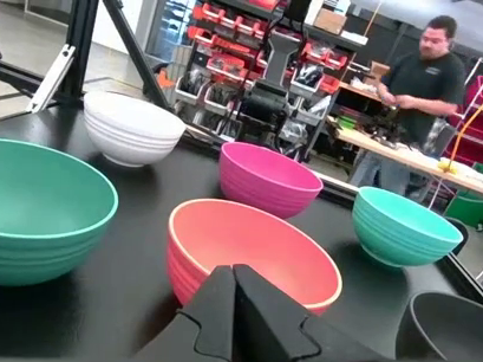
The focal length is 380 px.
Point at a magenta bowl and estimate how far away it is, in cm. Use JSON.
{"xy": [269, 182], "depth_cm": 46.5}
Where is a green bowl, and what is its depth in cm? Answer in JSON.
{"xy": [12, 205], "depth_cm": 34.1}
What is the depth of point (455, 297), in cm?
34.0
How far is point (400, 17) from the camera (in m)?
4.168
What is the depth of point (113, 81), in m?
4.370
